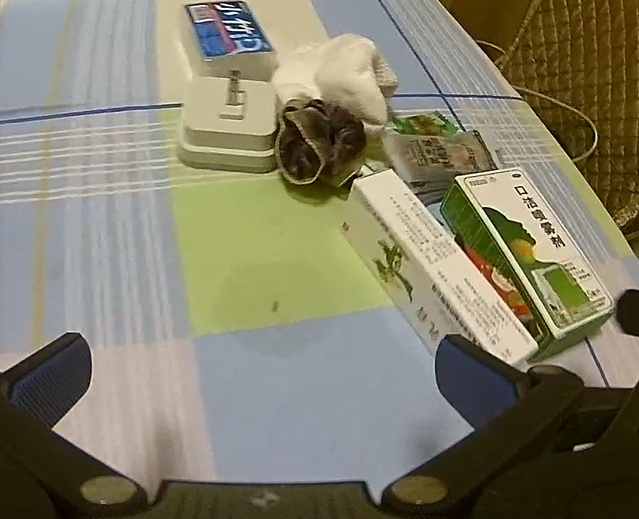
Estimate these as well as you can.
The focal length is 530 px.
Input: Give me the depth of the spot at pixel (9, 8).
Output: 14.6 inches
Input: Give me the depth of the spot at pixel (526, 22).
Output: 33.9 inches
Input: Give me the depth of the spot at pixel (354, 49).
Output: 12.6 inches
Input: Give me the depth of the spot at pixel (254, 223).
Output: 11.6 inches
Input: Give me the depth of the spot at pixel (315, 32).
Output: 16.8 inches
